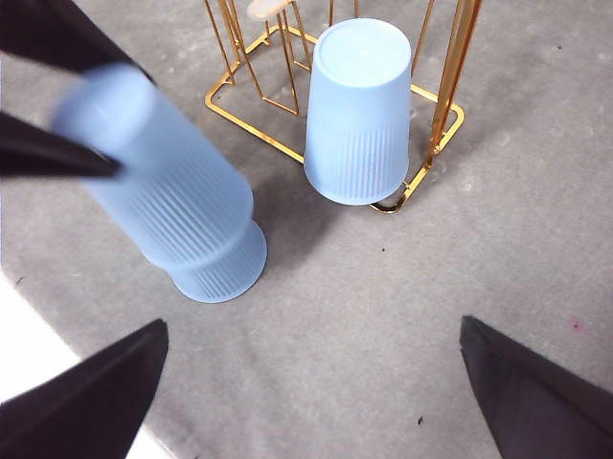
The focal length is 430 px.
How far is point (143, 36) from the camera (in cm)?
49.0
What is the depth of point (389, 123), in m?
0.24
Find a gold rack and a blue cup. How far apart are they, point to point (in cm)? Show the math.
Gold rack: at (461, 33), depth ~ 26.1 cm
Blue cup: at (356, 150), depth ~ 25.4 cm
Offset across the image ~ 9.5 cm
Depth offset = 26.1 - 25.4 = 0.7 cm
Total distance = sqrt(offset across the image**2 + depth offset**2) = sqrt(9.5**2 + 0.7**2) = 9.5 cm
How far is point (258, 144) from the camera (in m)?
0.41
